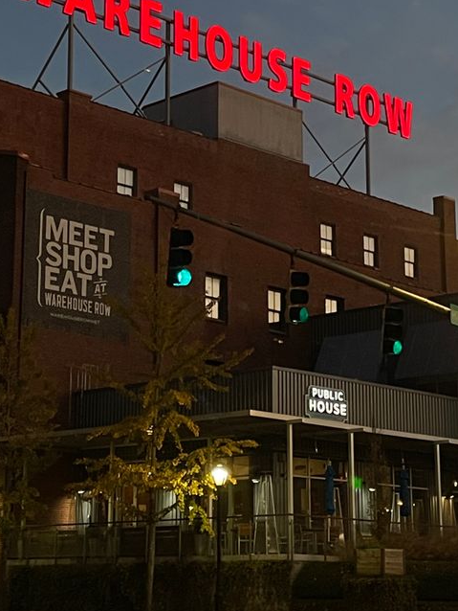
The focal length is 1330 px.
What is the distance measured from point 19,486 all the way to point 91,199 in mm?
13119

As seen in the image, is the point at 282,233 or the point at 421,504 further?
the point at 282,233

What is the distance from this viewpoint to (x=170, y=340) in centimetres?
3851

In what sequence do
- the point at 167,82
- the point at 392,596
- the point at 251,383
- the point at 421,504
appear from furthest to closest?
1. the point at 167,82
2. the point at 421,504
3. the point at 251,383
4. the point at 392,596

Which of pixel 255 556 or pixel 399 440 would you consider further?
pixel 399 440

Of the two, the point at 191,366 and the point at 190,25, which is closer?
the point at 191,366

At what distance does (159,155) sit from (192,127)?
17.3 ft

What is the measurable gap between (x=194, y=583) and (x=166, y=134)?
2668 cm

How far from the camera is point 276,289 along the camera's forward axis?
60.0 metres

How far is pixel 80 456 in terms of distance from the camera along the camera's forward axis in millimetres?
48131

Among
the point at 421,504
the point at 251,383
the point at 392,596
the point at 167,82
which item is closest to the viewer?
the point at 392,596

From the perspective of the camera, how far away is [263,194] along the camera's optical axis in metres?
63.9

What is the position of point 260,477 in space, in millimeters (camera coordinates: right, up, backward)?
(1045, -5702, -44493)

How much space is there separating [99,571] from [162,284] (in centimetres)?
920

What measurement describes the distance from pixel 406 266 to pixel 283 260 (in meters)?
13.7

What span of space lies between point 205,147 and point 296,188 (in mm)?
6126

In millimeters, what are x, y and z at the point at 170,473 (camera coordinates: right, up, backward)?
(-1620, -4650, -37029)

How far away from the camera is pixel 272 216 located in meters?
64.0

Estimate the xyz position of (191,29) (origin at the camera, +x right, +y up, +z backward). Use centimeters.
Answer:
(-174, 1288, -6160)

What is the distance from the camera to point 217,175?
62127 millimetres

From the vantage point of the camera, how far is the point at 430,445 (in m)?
48.7

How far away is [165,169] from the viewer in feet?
198

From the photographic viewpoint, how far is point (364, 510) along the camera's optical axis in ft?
152
